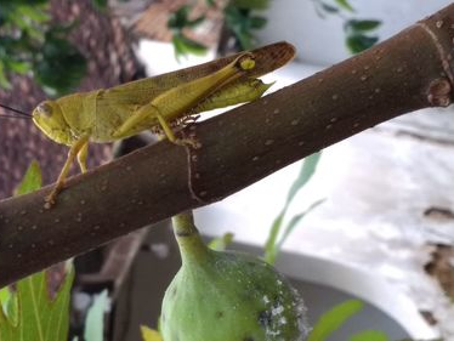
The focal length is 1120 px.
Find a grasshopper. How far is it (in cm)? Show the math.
Pixel: (153, 103)
Endpoints: (49, 137), (291, 57)
Size in pixels = sqrt((291 - 49)^2 + (137 - 57)^2) = 255 px
True size ≈ 6.0 cm
Depth = focal length * true size / size in pixels = 1120 * 6.0 / 255 = 26.4 cm
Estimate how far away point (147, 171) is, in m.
0.227
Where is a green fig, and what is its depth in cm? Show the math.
Pixel: (227, 296)
Endpoints: (175, 276), (306, 328)
Size in pixels = sqrt((306 - 175)^2 + (328 - 276)^2) = 141 px
True size ≈ 3.5 cm
Depth = focal length * true size / size in pixels = 1120 * 3.5 / 141 = 27.8 cm
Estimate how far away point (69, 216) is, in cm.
22.8
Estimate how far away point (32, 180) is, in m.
0.279
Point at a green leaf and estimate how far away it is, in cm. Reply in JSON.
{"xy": [28, 313], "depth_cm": 29.2}
